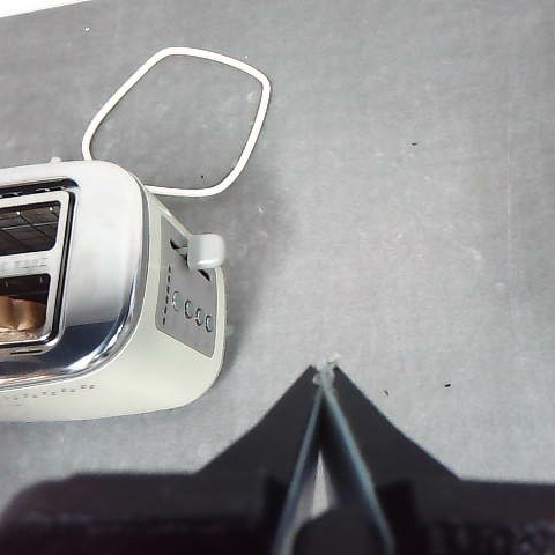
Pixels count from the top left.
Q: From the fingertips, how far forward (along the gripper axis) is the toaster at pixel <69, 289> (centimetres)? Just the number.
A: 18.6
Q: Looking at the image, is the toaster at pixel <69, 289> situated on the gripper's left or right?
A: left
